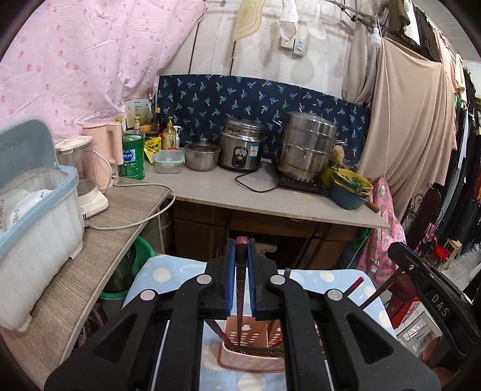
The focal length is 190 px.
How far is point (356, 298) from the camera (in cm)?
38.6
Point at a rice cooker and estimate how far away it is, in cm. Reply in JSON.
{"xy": [243, 137], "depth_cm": 87.8}
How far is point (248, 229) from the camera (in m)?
0.850
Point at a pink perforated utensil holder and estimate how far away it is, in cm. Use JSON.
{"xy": [254, 331], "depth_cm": 23.6}
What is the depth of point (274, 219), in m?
0.816
